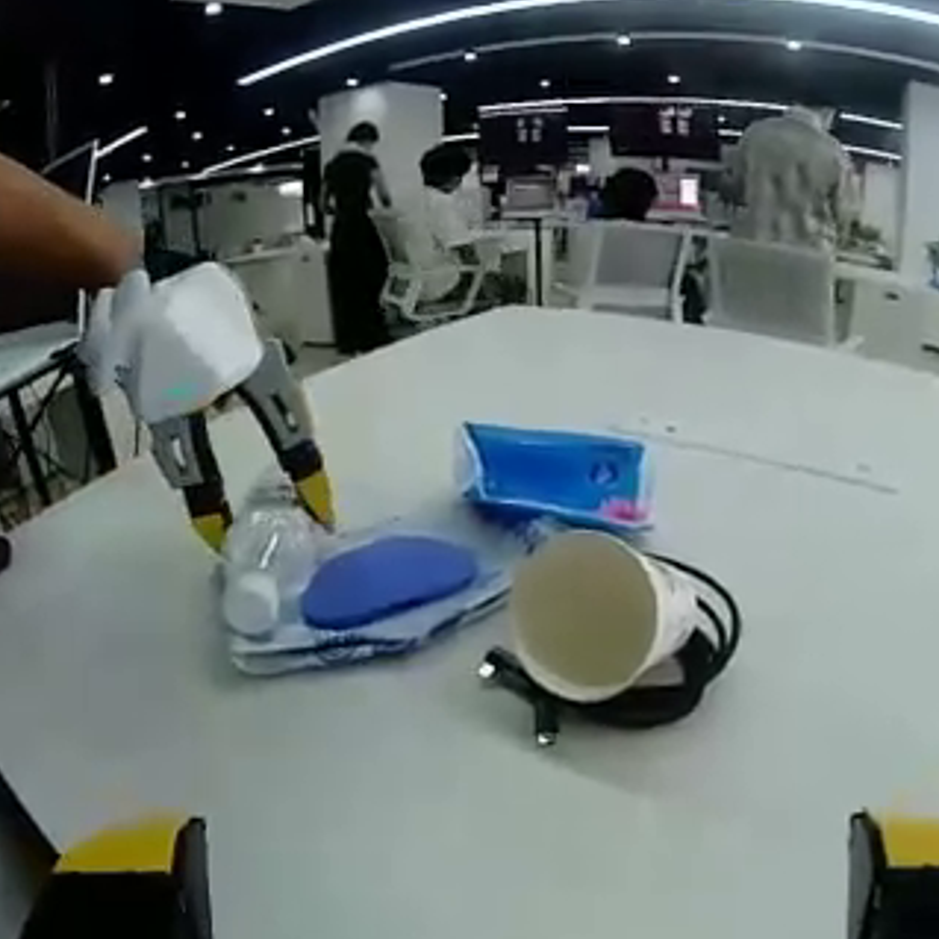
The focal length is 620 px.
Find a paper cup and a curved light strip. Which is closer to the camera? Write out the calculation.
Paper cup: at (604, 613), depth ≈ 25.6 cm
Curved light strip: at (387, 33), depth ≈ 347.7 cm
Depths: 25.6 < 347.7
Answer: paper cup
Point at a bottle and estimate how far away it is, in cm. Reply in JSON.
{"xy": [269, 554], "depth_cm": 33.5}
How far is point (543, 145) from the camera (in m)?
3.077
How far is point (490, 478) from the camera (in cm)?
42.8
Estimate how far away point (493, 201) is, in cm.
340.3
